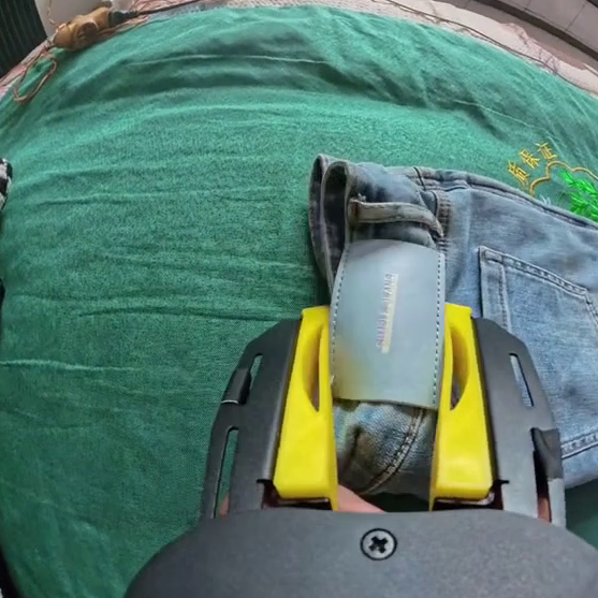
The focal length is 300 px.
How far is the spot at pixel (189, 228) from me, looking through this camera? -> 212 mm or so.
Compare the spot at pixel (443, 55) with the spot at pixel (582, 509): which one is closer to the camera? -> The spot at pixel (582, 509) is closer.
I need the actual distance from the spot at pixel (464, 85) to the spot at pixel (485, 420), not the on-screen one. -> I'd say 363 mm.
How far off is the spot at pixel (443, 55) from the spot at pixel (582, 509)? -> Close to 503 mm.
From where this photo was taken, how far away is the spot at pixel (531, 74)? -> The depth is 275 mm.
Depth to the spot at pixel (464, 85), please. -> 259 mm or so.
